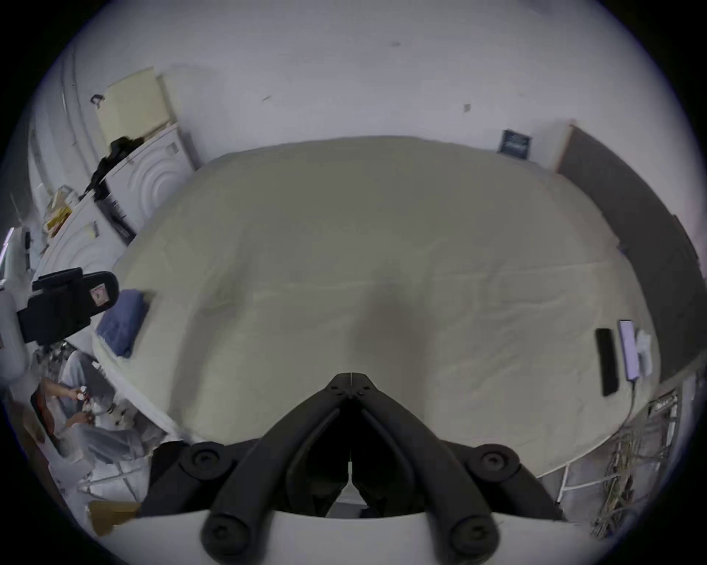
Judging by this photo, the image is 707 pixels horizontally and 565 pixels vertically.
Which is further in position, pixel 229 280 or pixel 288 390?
pixel 229 280

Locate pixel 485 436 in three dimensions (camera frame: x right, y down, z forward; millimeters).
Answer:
(187, 218, 205)

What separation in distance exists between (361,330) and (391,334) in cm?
4.6

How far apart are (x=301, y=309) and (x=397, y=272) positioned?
0.593 ft

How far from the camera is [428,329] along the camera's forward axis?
0.309m

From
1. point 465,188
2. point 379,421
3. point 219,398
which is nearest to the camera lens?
point 379,421

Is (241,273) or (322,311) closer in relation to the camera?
(322,311)

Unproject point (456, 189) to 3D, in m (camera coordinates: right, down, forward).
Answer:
(0.315, -0.286, 0.549)

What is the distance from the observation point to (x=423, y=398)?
0.251 meters

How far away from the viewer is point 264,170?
0.714 meters

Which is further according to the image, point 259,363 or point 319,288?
point 319,288

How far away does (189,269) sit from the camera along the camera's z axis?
40.8 centimetres

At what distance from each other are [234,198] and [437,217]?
61.8cm

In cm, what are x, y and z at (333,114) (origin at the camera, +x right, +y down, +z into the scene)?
(-9.7, -81.7, 79.7)

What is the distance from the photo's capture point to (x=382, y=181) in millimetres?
574

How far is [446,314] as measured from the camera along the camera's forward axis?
32.0cm

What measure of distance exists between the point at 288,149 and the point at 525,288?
1075mm

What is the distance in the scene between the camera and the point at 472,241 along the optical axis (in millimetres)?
413

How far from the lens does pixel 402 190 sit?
21.20 inches

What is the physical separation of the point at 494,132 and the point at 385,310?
3.679ft

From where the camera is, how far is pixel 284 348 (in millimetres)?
300

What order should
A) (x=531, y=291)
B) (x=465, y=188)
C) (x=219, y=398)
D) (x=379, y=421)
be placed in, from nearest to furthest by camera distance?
1. (x=379, y=421)
2. (x=219, y=398)
3. (x=531, y=291)
4. (x=465, y=188)

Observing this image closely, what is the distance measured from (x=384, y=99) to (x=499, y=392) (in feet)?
3.688
